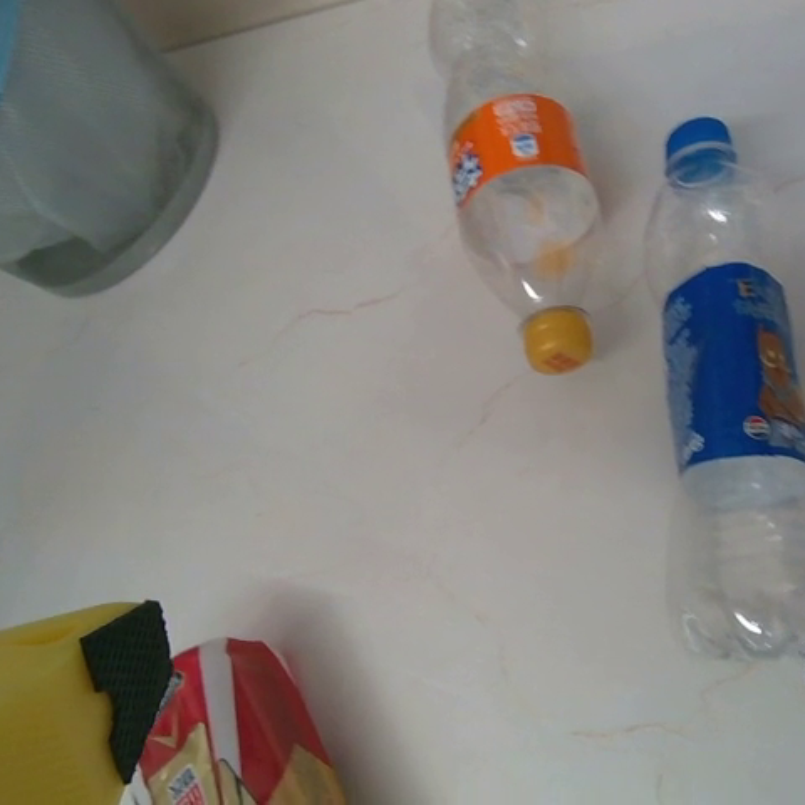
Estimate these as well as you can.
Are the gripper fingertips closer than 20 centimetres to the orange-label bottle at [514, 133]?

no

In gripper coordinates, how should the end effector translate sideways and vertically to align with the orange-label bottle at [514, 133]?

1.2 centimetres to the right, 4.6 centimetres up

